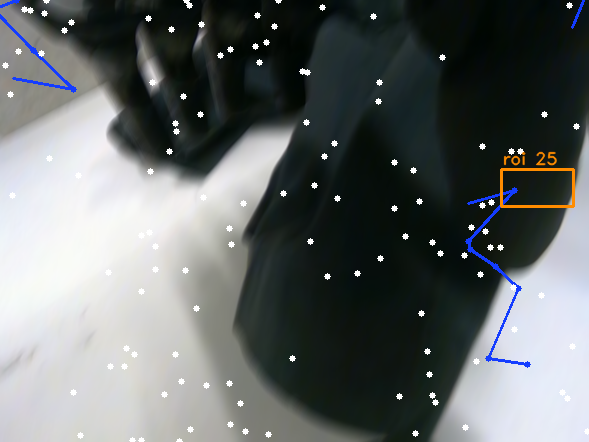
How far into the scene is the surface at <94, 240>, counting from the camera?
277 mm.
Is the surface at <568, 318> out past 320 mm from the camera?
No.
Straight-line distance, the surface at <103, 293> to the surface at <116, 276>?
14 mm.
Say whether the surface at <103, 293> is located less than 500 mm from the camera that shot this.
Yes.
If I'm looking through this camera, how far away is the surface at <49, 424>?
178 mm.
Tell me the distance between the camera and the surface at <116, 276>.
239 mm.
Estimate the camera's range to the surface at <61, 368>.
199 mm.
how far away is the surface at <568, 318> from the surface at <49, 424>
258 mm.
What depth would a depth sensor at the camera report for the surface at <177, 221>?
261 mm.
